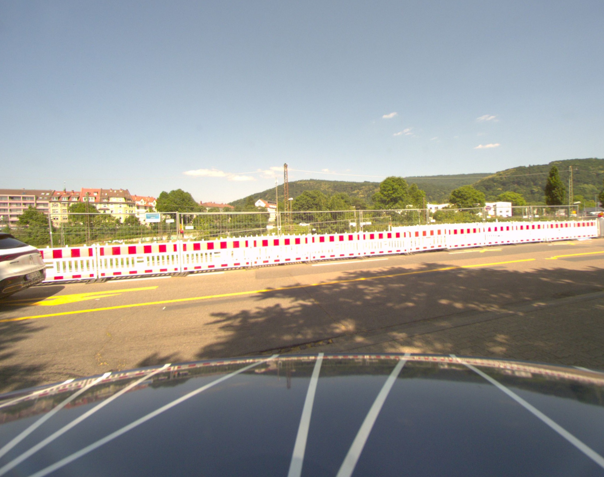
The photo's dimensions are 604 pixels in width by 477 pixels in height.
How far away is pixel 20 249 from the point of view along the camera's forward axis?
642cm

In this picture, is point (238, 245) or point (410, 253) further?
point (410, 253)

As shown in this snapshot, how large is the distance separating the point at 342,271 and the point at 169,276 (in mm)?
5555

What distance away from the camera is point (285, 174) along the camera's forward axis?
36268mm

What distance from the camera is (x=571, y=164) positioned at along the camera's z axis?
3808cm

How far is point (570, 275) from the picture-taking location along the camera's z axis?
21.6 feet

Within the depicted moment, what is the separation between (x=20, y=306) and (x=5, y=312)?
463 mm

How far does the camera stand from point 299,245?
948cm

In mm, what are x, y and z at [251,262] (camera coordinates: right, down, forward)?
(-1810, 854, 9619)

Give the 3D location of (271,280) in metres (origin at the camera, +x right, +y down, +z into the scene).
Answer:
(-0.88, 1.24, 7.85)

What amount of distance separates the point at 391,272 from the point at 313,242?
3086mm

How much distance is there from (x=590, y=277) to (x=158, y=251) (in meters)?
12.1

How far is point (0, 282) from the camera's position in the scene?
5417 millimetres

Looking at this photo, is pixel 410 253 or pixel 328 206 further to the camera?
pixel 328 206

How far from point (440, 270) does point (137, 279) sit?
924cm

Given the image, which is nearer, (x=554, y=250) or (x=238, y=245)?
(x=238, y=245)

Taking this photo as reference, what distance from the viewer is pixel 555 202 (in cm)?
2236

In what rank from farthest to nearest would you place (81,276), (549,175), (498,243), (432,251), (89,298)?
(549,175) → (498,243) → (432,251) → (81,276) → (89,298)

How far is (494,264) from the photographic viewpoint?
27.0 feet

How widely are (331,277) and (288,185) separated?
3032 centimetres

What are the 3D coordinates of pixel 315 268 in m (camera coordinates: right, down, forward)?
(0.51, 1.05, 9.08)

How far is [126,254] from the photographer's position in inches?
313

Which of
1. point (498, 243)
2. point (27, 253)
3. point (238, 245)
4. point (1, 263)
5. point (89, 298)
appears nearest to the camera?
point (1, 263)
